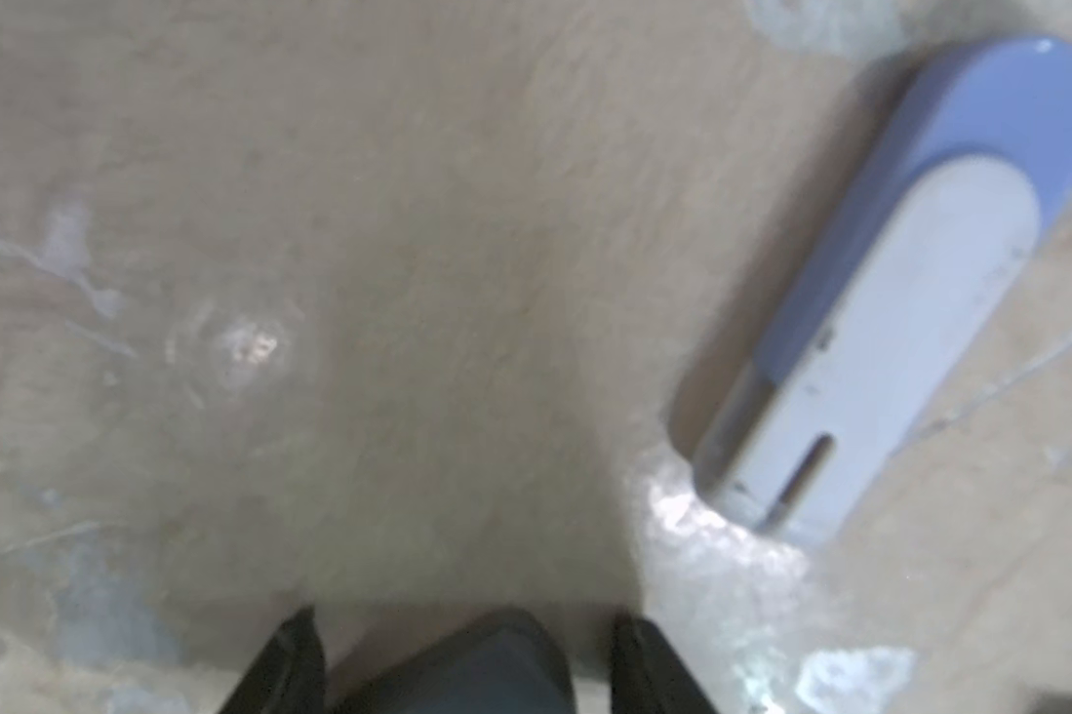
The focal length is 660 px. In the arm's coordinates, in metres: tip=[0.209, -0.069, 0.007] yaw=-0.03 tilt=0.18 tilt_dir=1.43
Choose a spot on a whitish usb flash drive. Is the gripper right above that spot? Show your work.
Whitish usb flash drive: pixel (954, 199)
Where the gripper would land: (484, 656)
Gap right in the image ≈ 0.047 m
Gap up in the image ≈ 0.063 m
Image right, in the arm's axes = (cos(yaw), sin(yaw)) = (cos(-0.03), sin(-0.03)) = (1.000, -0.030)
Image up, in the arm's axes = (-sin(yaw), cos(yaw)) = (0.030, 1.000)
Move = gap right * image right + gap up * image up = 0.047 * (1.000, -0.030) + 0.063 * (0.030, 1.000) = (0.049, 0.062) m
Goal = tip + move = (0.209, -0.069) + (0.049, 0.062) = (0.258, -0.007) m
Distance to move = sqrt(0.049^2 + 0.062^2) = 0.079 m
Lined up (within 0.02 m)? 0.079 >= 0.02, so no
